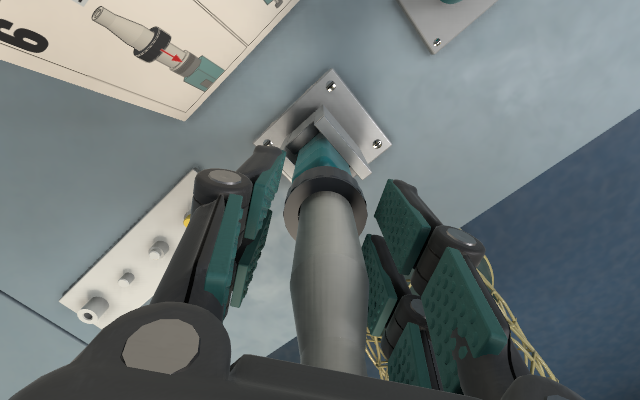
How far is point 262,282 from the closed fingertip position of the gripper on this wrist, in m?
0.249

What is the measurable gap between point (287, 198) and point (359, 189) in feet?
0.110

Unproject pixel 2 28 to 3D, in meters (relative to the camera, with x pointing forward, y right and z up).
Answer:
(0.145, -0.154, 0.083)

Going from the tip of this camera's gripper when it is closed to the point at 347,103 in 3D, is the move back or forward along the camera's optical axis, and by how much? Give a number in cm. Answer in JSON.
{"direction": "forward", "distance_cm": 13.8}

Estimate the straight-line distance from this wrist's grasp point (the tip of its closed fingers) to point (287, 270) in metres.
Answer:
0.231

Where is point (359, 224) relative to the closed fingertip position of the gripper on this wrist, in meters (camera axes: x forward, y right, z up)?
(0.013, 0.017, 0.001)

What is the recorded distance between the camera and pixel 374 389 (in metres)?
0.042

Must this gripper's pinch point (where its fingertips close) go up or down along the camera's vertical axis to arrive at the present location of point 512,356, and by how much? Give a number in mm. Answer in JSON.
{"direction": "down", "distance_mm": 17}

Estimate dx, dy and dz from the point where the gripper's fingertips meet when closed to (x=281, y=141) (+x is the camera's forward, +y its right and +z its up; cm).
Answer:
(15.2, -3.8, 6.8)

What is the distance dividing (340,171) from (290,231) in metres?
0.038

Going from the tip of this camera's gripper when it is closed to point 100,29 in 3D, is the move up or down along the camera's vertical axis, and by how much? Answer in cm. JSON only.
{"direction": "up", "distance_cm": 11.0}

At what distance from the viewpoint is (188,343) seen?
0.036 m

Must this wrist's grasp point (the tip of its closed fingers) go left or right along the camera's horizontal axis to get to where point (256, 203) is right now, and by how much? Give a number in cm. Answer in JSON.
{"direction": "left", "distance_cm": 2.1}

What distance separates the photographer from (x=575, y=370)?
1.565m

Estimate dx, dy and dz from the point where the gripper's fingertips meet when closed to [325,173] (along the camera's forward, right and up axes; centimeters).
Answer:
(0.8, 0.1, 2.5)

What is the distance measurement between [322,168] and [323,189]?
0.014 metres

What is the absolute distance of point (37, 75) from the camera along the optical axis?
0.864 ft

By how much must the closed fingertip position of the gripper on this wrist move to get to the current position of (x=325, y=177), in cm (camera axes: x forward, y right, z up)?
(0.3, 0.1, 2.3)

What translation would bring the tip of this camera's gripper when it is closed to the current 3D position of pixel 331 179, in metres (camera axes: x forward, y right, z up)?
(0.004, 0.004, 0.022)

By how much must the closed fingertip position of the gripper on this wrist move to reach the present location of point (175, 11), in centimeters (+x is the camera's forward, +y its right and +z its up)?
(5.8, -9.2, 13.1)
